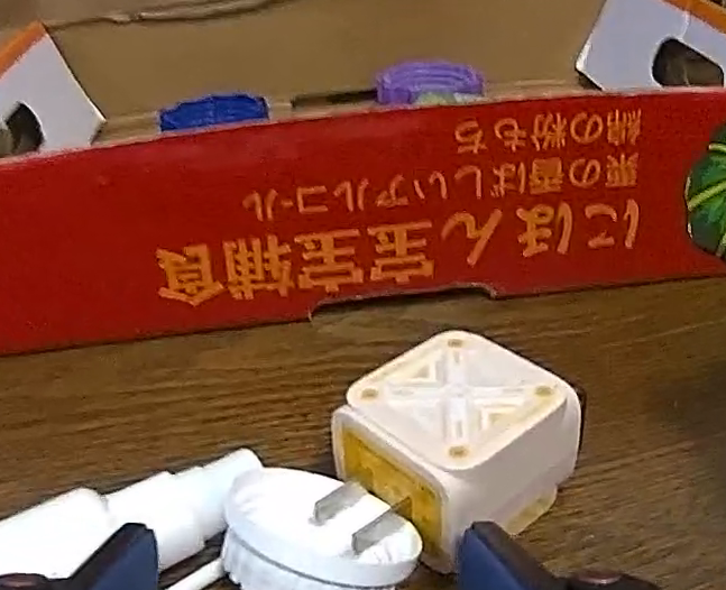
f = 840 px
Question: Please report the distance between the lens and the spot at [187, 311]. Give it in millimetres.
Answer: 265 mm

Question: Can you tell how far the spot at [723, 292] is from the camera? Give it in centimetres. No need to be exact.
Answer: 27 cm

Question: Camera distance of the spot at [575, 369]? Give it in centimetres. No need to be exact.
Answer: 24 cm

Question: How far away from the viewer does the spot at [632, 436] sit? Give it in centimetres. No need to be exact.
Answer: 22 cm

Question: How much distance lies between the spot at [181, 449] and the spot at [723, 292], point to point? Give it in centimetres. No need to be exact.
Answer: 19 cm

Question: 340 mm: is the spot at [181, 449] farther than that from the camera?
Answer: no

